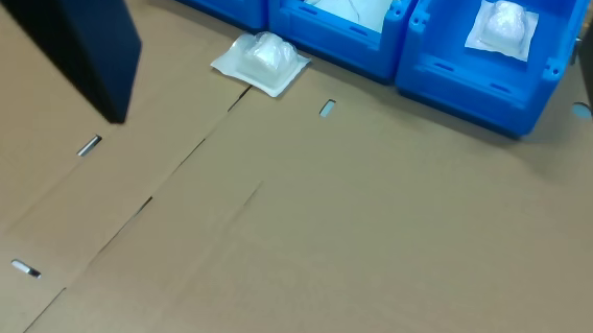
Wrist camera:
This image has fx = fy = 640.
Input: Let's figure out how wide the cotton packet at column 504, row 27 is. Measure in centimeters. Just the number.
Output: 6.7
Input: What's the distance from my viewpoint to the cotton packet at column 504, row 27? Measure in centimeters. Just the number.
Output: 73.2
